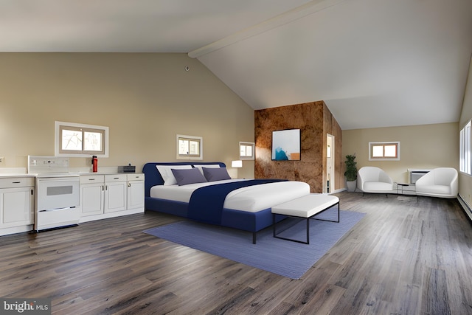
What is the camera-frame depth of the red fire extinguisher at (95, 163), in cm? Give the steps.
Edges: (94, 155), (94, 172)
True span across the line of sight: about 31.9 cm
Apparent span = 172 - 155 = 17 px
Focal length: about 250 px
Distance = focal length * true span / apparent span = 250 * 31.9 / 17 = 469.1 cm
